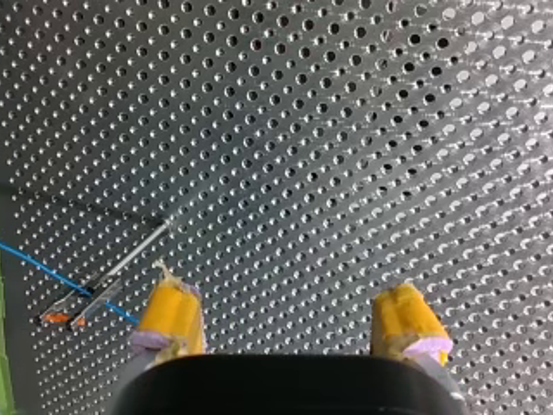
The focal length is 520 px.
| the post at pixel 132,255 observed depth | 45.1 centimeters |
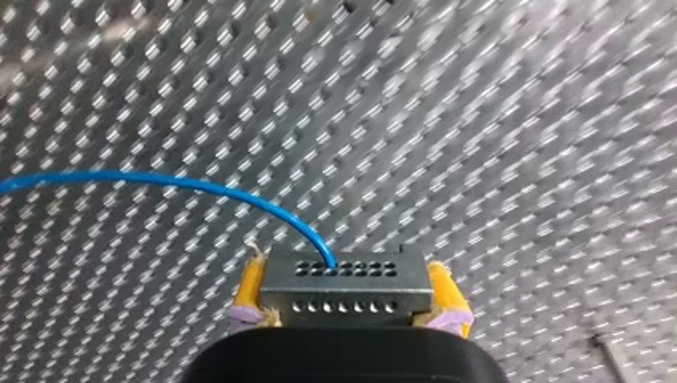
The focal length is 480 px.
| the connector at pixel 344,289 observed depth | 11.9 centimeters |
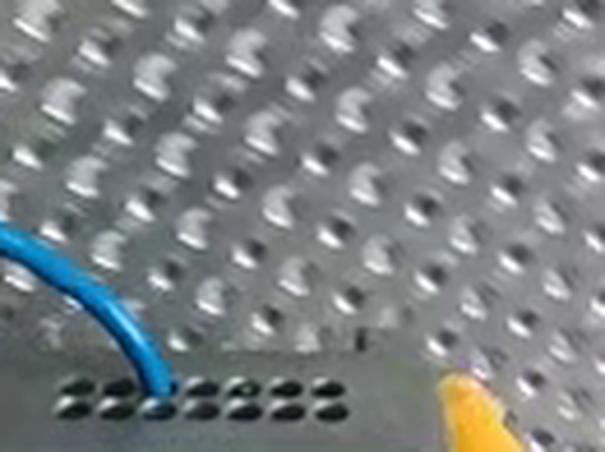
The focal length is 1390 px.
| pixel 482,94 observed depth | 30.5 centimeters |
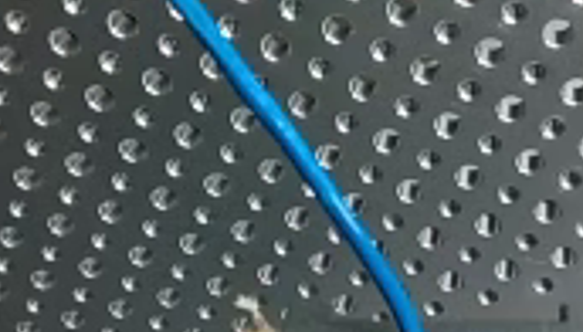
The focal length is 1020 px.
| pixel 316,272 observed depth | 35.4 centimeters |
